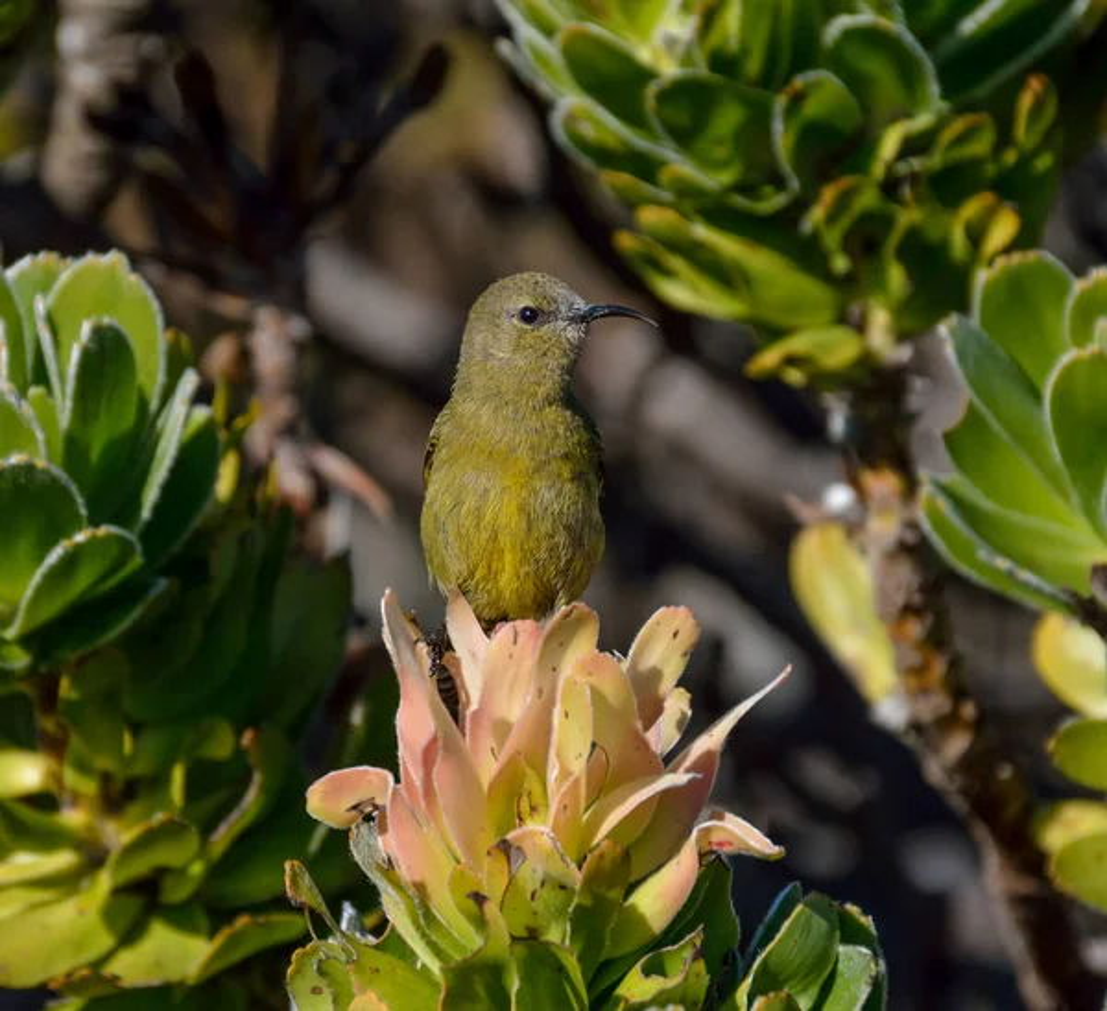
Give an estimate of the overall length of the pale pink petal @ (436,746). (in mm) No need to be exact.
59
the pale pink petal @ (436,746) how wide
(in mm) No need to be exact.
12
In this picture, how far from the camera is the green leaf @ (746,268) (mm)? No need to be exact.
695
